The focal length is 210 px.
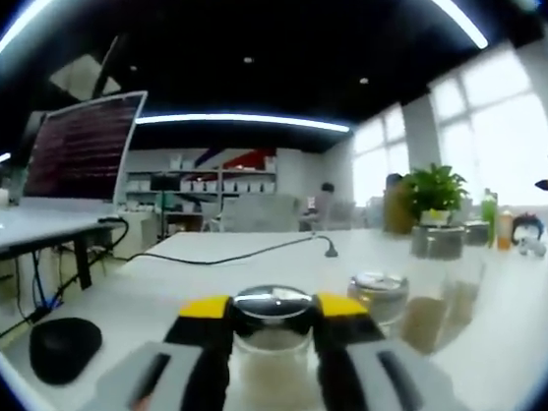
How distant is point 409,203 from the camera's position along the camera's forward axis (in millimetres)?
867

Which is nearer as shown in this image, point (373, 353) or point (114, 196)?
point (373, 353)

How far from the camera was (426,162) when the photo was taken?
229.6 centimetres

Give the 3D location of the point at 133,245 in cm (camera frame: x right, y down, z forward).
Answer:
(-230.5, 65.2, 274.7)

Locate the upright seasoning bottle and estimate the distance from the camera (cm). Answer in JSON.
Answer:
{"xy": [272, 351], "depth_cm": 8.6}

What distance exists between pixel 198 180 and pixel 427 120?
5.09 m

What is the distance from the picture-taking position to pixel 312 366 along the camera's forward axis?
136mm

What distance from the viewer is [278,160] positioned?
545.0 centimetres

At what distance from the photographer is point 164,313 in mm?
212

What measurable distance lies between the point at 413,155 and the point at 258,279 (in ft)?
10.45

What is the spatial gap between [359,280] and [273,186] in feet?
17.12

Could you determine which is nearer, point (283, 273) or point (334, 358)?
point (334, 358)

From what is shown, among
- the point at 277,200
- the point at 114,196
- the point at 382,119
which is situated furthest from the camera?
the point at 382,119

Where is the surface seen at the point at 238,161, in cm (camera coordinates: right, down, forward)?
(-93.0, -114.9, 525.9)

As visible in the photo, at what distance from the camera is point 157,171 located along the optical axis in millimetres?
4777

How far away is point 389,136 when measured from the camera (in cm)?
310.8

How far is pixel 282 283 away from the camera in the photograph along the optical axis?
356mm

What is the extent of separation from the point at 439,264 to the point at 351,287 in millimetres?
442
